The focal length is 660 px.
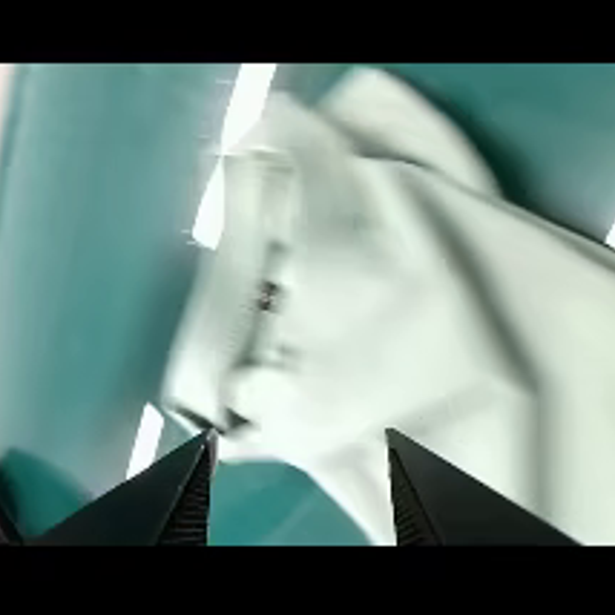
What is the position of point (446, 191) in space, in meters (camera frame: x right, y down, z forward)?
(0.060, -0.050, 0.294)

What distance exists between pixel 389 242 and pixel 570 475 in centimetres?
12.5

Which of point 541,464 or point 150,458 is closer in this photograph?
point 541,464

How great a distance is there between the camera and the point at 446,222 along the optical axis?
29.3 centimetres

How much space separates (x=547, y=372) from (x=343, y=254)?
0.105 meters

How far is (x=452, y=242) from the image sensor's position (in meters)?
0.290

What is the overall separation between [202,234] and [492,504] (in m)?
0.332

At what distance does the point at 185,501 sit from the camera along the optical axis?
0.134 m

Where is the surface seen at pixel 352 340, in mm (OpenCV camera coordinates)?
(21, 16, 319)

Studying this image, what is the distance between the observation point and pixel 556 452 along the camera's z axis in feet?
0.912

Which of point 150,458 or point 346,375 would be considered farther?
point 150,458

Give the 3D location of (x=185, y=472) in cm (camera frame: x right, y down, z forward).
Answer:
(-2.6, 3.5, 13.5)

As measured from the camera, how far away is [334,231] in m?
0.320

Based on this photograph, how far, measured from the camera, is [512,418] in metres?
0.280

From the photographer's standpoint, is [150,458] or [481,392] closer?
[481,392]

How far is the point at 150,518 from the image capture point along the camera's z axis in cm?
11.6

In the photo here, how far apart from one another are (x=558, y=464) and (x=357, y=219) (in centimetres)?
13.8

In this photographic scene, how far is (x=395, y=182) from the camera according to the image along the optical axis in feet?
0.982

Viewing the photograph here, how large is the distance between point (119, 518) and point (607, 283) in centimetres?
21.6

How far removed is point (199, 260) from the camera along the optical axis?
42.8 centimetres

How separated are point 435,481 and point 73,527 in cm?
6.9
